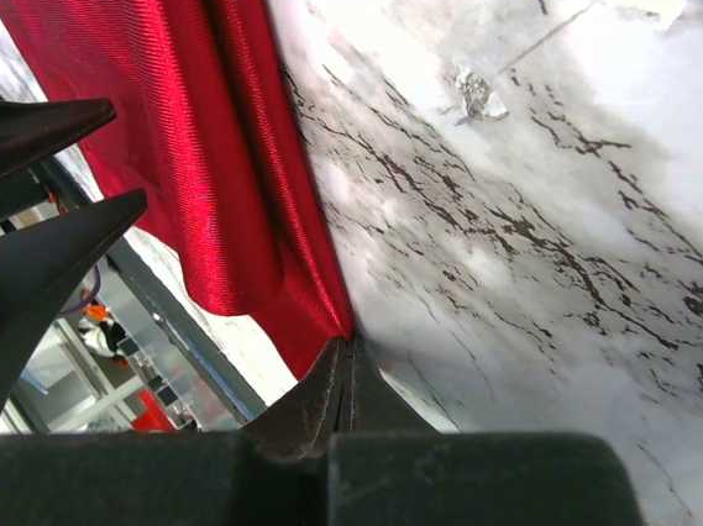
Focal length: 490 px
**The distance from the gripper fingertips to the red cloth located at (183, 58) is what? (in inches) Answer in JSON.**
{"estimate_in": 3.5}

